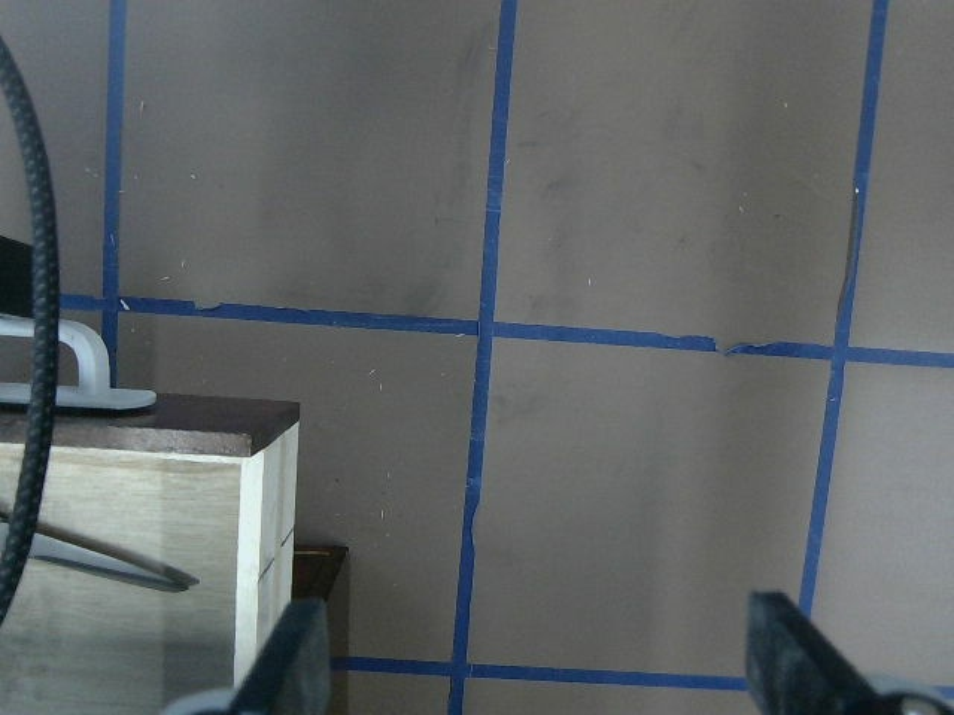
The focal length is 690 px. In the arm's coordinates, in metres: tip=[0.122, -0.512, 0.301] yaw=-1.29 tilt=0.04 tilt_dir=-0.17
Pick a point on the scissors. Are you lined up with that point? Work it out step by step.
Scissors: pixel (51, 550)
Where the gripper would land: (492, 418)
Offset right in the picture ≈ -0.213 m
Offset up in the picture ≈ -0.038 m
Picture right, in the arm's axes = (cos(yaw), sin(yaw)) = (cos(-1.29), sin(-1.29)) = (0.277, -0.961)
Picture up, in the arm's axes = (-sin(yaw), cos(yaw)) = (0.961, 0.277)
Move = offset right × picture right + offset up × picture up = -0.213 × (0.277, -0.961) + (-0.038) × (0.961, 0.277) = (-0.096, 0.194) m
Target = tip + move = (0.122, -0.512) + (-0.096, 0.194) = (0.026, -0.318) m
Distance to move = √((-0.096)² + 0.194²) = 0.216 m
Lined up (within 0.02 m)? 0.216 ≥ 0.02, so no
